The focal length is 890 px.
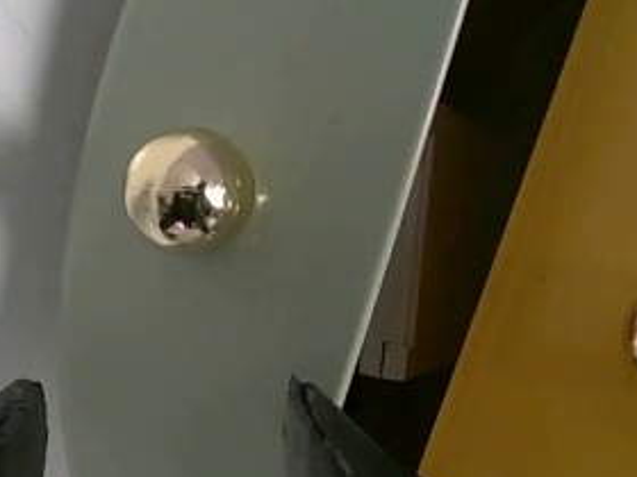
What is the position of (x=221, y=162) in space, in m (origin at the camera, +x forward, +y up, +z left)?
(0.149, 0.013, 0.016)

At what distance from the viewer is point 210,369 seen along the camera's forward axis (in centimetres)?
15.7

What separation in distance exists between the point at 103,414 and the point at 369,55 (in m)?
0.084

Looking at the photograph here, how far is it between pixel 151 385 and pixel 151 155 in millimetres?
43

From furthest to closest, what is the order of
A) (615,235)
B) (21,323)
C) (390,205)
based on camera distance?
(21,323), (615,235), (390,205)

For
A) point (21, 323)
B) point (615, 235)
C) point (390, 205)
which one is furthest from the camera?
point (21, 323)

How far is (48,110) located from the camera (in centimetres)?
19.8

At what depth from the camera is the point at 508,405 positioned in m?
0.178

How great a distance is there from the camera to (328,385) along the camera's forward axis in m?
0.145

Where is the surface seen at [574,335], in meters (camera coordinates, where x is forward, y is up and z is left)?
(0.172, -0.018, -0.047)

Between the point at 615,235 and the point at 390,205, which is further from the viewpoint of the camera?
the point at 615,235

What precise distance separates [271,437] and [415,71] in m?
0.064

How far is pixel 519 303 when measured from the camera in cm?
17.7

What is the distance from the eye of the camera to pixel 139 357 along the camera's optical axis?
0.542 ft

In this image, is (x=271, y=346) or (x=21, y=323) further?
(x=21, y=323)

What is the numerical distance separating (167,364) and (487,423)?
6.5cm

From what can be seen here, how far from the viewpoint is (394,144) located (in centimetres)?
13.9

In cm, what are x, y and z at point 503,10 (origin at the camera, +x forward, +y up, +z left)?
(20.9, 5.1, -4.1)

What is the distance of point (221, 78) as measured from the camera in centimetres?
15.7

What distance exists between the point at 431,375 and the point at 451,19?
9.0 cm

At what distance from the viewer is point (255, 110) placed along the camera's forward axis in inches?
6.03
